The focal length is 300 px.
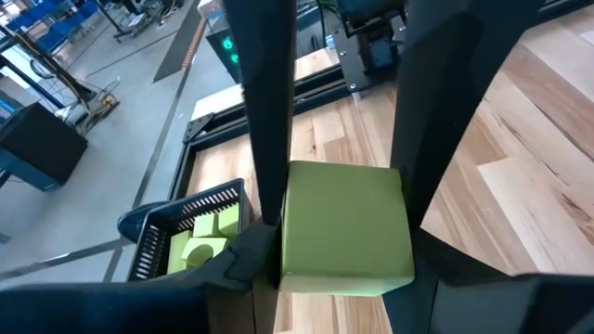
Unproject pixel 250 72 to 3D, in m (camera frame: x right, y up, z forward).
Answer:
(-0.010, 0.020, 0.061)

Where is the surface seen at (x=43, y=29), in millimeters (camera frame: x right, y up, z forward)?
(-3637, 1996, 4229)

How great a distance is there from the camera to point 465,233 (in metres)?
0.287

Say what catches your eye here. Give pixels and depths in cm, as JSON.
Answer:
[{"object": "light green block", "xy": [345, 228], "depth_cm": 7.6}]

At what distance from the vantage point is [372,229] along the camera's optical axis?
7.6 centimetres

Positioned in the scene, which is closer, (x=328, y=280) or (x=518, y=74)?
(x=328, y=280)

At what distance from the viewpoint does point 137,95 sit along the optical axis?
354.5 centimetres

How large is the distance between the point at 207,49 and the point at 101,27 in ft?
10.971

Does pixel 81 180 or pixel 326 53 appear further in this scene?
pixel 81 180

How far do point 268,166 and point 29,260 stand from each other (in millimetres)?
3072

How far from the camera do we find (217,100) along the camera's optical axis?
2.154ft

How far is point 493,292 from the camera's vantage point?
0.147 ft

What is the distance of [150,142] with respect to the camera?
266.2 centimetres

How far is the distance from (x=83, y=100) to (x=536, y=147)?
4.751 m

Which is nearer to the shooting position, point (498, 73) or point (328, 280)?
point (328, 280)

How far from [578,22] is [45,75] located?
5044 mm

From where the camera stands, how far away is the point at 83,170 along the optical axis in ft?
9.487

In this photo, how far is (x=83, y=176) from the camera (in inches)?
110.36
